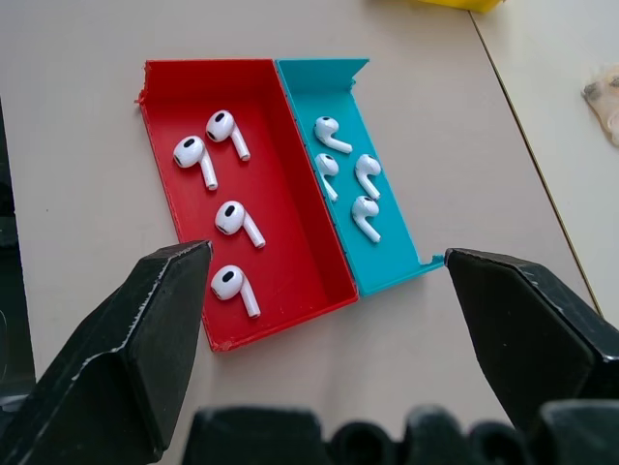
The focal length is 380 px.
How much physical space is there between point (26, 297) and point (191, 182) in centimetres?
9.3

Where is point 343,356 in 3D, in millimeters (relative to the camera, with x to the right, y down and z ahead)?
(21, 70, 211)

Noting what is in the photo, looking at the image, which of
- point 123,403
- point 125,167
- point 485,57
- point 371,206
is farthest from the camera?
point 485,57

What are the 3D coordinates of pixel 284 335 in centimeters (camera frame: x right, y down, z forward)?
(-1.1, 5.6, 20.3)

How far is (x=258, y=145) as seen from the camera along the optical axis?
234 mm

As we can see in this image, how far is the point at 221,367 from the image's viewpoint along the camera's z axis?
0.185 metres

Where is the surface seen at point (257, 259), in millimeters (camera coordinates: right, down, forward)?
(-26, 16, 211)

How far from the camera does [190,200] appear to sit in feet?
0.681

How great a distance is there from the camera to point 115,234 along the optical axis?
18.8 centimetres

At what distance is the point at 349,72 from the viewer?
0.262 meters

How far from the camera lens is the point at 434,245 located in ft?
0.861

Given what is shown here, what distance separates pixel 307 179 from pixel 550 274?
15.4 cm

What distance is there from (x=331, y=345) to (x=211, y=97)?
160 millimetres

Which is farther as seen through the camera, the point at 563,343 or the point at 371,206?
the point at 371,206

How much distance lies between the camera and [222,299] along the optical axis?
194mm

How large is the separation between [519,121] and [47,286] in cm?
39.0

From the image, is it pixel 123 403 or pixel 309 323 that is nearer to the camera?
pixel 123 403

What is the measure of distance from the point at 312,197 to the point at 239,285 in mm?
63

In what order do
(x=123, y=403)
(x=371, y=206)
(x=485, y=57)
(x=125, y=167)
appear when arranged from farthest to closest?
(x=485, y=57)
(x=371, y=206)
(x=125, y=167)
(x=123, y=403)

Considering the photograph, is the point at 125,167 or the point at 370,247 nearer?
the point at 125,167

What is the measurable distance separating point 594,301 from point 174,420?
35.3cm

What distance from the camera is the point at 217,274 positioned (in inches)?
7.69

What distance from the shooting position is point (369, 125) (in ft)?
0.912
